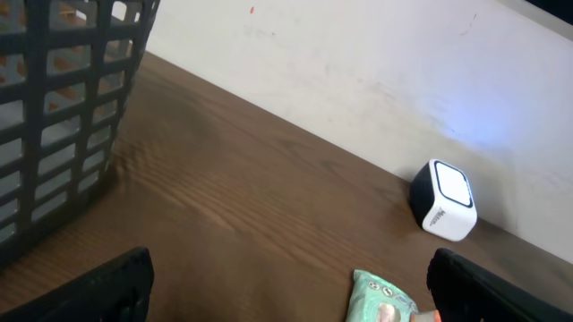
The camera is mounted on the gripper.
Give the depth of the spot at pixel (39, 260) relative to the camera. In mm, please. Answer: 216 millimetres
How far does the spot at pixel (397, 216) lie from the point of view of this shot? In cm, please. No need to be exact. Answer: 49 centimetres
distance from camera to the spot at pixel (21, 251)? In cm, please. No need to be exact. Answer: 21 centimetres
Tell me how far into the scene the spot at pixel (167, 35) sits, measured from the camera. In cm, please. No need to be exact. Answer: 57 centimetres
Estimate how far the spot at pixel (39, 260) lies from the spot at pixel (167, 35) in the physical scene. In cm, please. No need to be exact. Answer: 48 centimetres
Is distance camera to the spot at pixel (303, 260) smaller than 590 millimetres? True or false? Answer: True
